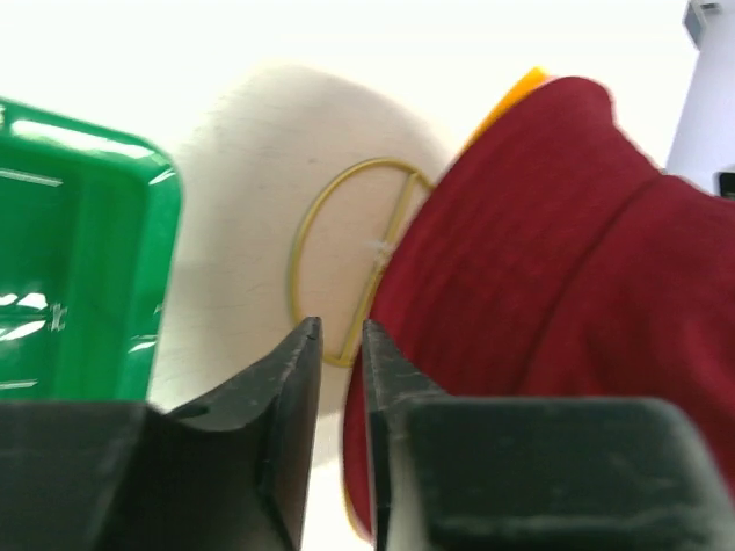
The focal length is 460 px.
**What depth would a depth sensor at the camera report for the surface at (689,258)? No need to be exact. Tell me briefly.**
Estimated at 0.14 meters.

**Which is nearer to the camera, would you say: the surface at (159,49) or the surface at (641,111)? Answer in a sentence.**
The surface at (159,49) is closer to the camera.

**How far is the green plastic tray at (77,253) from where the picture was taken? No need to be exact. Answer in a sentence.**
It's about 0.17 meters away.

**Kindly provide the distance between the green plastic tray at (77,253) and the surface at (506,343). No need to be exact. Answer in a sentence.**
That's roughly 0.16 meters.

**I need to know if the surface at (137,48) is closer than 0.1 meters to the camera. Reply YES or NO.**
NO

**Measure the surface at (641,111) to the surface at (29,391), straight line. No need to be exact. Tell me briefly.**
About 0.68 meters.

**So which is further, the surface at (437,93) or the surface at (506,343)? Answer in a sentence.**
The surface at (437,93) is further away.

